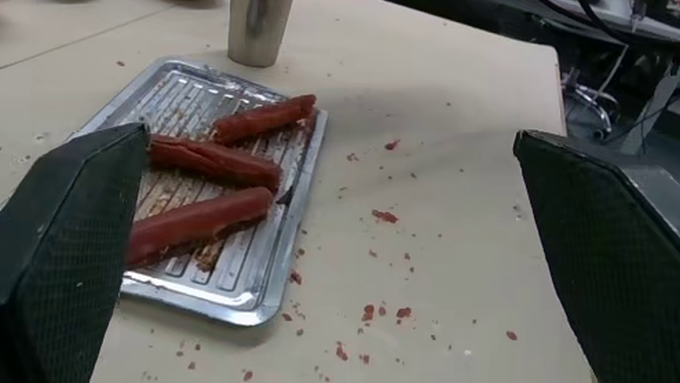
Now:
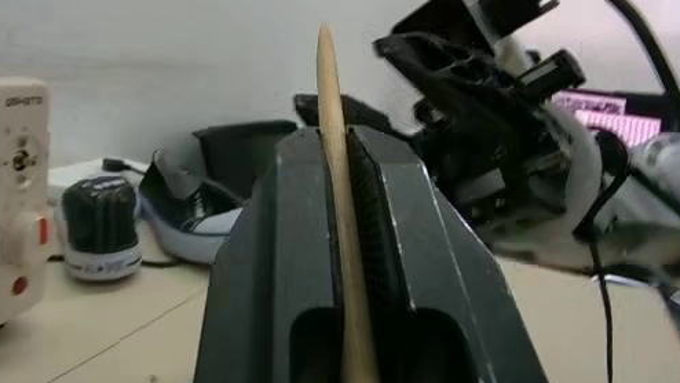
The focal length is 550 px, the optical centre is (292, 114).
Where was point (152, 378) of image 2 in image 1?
[119, 62]
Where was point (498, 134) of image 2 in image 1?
moved
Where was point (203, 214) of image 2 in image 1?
out of view
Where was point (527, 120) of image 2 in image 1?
moved
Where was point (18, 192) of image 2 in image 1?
out of view
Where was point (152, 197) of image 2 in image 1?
out of view
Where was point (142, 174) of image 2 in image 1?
out of view
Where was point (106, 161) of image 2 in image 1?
out of view
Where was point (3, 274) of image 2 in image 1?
out of view
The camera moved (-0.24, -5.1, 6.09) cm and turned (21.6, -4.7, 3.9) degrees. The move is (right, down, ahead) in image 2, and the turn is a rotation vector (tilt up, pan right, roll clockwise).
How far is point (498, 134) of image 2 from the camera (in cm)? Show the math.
Match in image 1: it moved, so can't triangulate
Estimated depth ≈ 21.9 cm
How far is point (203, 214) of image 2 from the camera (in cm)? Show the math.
Match in image 1: out of view, so can't triangulate
Estimated depth ≈ 65.9 cm
